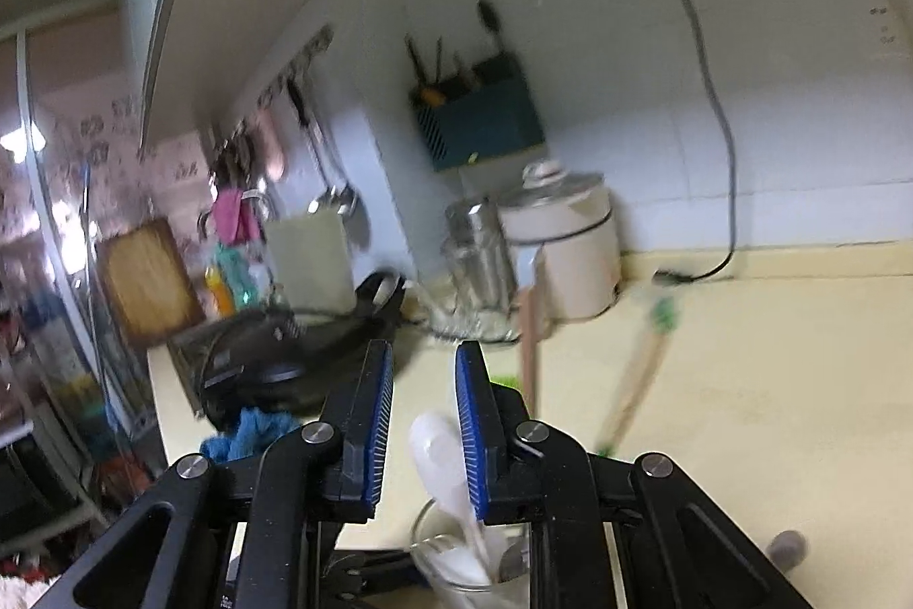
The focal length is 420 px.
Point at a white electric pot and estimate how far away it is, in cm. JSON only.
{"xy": [561, 210], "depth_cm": 50.9}
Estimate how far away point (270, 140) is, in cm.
102.4
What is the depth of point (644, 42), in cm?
46.9
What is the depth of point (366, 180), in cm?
77.0
